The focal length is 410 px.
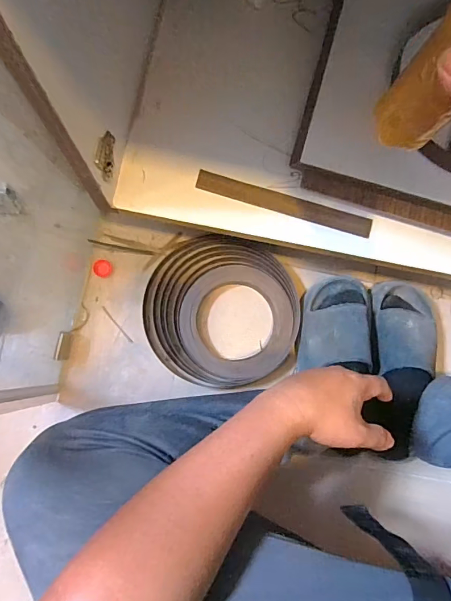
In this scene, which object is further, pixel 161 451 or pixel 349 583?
pixel 161 451

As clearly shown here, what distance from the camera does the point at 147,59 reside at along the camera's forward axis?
588 mm

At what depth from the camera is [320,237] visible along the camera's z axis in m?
0.58

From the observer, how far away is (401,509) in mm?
673

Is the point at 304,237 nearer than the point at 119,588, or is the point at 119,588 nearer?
the point at 119,588

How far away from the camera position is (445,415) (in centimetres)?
54.2

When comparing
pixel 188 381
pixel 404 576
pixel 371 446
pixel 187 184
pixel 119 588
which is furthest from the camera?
pixel 188 381

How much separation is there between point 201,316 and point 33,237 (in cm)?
32.3

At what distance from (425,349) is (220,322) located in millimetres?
324

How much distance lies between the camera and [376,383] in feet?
1.41

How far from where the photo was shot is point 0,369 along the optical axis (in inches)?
26.95

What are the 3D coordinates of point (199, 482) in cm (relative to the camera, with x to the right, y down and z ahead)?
(-2.1, 15.0, 33.2)

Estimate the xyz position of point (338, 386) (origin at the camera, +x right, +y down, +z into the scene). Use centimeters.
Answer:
(10.9, 8.4, 39.6)

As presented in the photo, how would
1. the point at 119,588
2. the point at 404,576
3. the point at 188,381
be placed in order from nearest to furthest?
the point at 119,588 → the point at 404,576 → the point at 188,381

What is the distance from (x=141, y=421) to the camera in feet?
1.46

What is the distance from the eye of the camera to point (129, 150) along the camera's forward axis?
0.57 metres

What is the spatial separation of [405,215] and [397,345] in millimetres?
196

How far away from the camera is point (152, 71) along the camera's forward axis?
58.9 cm

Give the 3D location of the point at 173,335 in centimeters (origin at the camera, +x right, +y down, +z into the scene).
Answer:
(-8.5, 5.7, 66.3)

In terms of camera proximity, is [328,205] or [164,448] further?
[328,205]

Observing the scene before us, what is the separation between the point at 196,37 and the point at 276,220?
0.970 feet

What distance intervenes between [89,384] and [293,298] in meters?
0.36

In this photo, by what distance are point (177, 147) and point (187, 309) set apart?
0.790 ft
